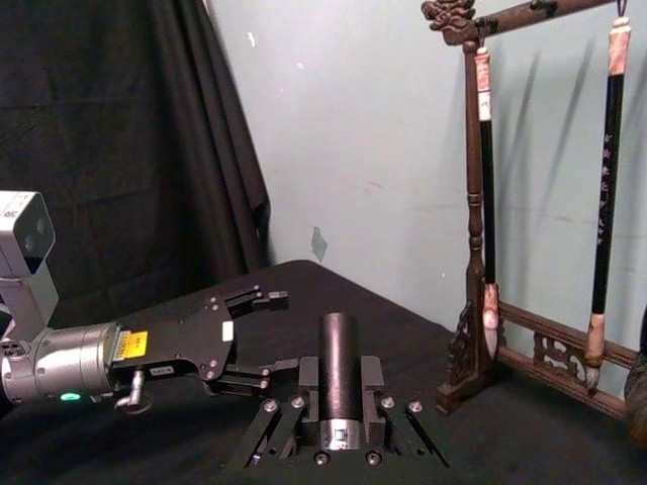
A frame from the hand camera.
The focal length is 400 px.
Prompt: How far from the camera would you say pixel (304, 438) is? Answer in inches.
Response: around 5.2 in

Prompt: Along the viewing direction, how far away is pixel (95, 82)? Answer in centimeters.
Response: around 78.6 cm

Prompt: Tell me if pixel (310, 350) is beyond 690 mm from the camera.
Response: nope

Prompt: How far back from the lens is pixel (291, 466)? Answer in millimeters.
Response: around 100 mm

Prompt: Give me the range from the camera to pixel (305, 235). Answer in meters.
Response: around 0.828 m

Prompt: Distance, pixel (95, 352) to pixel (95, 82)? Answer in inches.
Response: around 27.0 in

